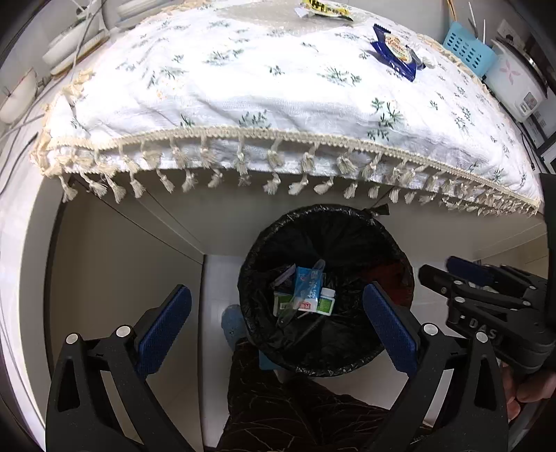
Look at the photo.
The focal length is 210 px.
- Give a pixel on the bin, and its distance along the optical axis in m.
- (326, 362), 0.296 m
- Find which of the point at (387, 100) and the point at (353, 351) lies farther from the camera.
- When the point at (387, 100) and the point at (353, 351) are compared by camera distance, the farther is the point at (353, 351).
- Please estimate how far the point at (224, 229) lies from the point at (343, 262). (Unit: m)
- The vector from the point at (224, 229) to the point at (343, 262) has a length of 0.291 m.
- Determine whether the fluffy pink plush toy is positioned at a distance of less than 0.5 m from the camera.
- I don't see any fluffy pink plush toy in this image.
